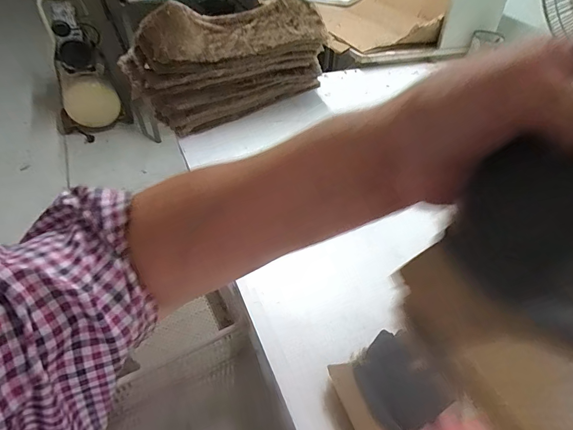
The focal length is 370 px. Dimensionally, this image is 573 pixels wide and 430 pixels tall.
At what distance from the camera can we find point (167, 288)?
10.55 inches

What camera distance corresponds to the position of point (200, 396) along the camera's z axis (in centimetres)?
112.1

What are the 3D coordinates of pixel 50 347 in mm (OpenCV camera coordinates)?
(-128, 72, 215)

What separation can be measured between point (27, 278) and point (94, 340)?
0.054 m

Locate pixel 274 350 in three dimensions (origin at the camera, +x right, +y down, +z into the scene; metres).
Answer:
(-0.013, 0.159, 0.444)

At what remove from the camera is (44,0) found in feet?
6.034

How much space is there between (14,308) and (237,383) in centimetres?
104.7

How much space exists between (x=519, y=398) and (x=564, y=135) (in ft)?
0.286

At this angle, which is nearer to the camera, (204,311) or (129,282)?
(129,282)

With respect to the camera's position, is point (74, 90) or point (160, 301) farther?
point (74, 90)

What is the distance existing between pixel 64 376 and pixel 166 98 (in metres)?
0.522

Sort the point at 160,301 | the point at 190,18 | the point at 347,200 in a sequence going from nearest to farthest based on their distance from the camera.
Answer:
the point at 347,200
the point at 160,301
the point at 190,18

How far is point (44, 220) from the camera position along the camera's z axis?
0.279 m

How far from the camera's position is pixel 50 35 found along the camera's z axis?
1.957 metres

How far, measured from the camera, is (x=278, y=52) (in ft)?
2.318

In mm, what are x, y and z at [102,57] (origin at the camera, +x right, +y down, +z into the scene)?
(-871, -752, 1805)

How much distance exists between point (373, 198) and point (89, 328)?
184 millimetres

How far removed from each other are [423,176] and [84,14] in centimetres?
215.7

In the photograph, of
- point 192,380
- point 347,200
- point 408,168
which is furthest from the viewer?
point 192,380

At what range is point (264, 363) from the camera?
1144mm

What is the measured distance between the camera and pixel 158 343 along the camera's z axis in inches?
46.29

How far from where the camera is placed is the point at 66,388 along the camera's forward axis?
0.779ft
